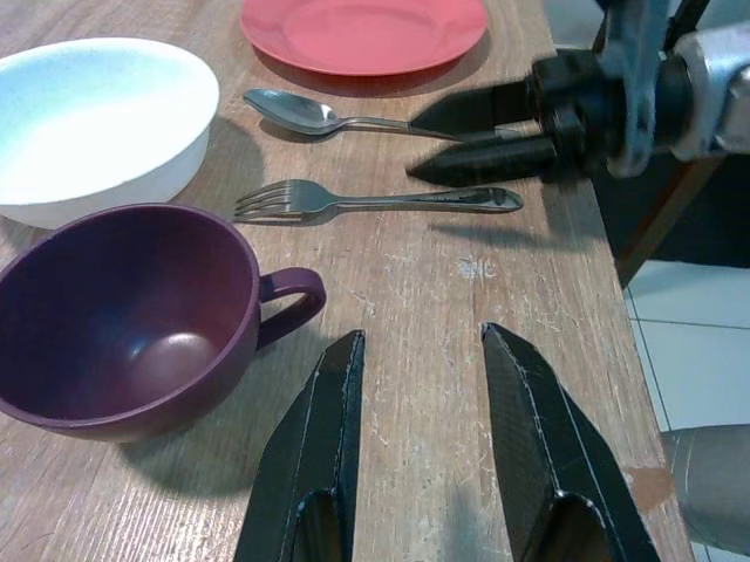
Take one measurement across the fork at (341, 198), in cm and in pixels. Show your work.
Actual size ≈ 17.3 cm
Edge pixels: (236, 201), (518, 194)
Apparent size = √((518 - 236)² + (201 - 194)²) = 282 px
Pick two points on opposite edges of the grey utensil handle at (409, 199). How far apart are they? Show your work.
Actual size ≈ 11.3 cm
Edge pixels: (338, 199), (520, 199)
Apparent size = 520 - 338 = 182 px
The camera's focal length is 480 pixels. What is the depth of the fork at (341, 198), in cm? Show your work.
Distance from the camera = focal length · actual size / apparent size = 480 · 17.3 / 282 = 29.4 cm
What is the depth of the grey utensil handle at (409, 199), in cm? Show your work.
Distance from the camera = focal length · actual size / apparent size = 480 · 11.3 / 182 = 29.8 cm
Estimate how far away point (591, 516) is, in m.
0.06
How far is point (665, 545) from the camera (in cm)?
18.6
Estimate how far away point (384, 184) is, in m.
0.30
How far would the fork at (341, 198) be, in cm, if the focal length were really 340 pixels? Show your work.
Distance from the camera = focal length · actual size / apparent size = 340 · 17.3 / 282 = 20.9 cm
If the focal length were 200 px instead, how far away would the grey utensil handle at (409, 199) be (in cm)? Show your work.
Distance from the camera = focal length · actual size / apparent size = 200 · 11.3 / 182 = 12.4 cm
